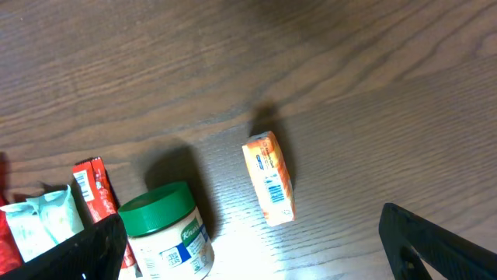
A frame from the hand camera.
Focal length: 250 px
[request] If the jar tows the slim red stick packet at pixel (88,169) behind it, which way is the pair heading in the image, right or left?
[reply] right
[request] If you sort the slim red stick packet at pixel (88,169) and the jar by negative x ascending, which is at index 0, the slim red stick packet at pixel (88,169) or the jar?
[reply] the jar
